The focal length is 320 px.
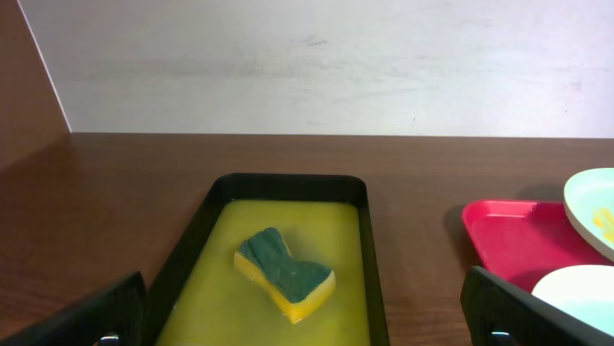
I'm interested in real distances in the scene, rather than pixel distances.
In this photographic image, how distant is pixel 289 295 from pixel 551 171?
1.518 ft

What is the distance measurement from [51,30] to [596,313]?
0.86m

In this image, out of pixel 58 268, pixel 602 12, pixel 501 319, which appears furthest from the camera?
pixel 602 12

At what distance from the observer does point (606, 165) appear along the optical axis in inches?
19.73

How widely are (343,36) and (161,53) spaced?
329 millimetres

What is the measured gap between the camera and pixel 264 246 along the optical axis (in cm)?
31.2

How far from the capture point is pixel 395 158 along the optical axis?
1.765 ft

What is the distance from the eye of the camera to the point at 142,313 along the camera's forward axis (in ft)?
0.31

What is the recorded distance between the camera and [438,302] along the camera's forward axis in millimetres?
290

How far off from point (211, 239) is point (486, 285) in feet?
1.06

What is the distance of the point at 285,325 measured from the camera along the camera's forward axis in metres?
0.27

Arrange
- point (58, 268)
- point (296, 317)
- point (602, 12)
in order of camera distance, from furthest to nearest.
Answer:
point (602, 12), point (58, 268), point (296, 317)

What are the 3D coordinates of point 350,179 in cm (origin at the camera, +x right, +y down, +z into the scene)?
(5.5, 0.8, 40.0)

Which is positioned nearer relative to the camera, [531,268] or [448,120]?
[531,268]

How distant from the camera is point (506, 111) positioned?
57.8 cm

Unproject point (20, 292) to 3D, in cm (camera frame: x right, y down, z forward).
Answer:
(-28.0, 11.6, 31.0)

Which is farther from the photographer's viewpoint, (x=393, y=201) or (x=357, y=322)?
(x=393, y=201)

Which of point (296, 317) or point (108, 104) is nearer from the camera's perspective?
point (296, 317)

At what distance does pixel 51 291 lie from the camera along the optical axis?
0.31 metres

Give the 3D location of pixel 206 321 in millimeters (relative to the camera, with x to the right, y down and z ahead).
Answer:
(-86, 127, 273)

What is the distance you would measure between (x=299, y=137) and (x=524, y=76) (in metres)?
0.41

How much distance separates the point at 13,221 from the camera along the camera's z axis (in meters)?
0.41

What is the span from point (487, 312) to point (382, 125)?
55.3cm
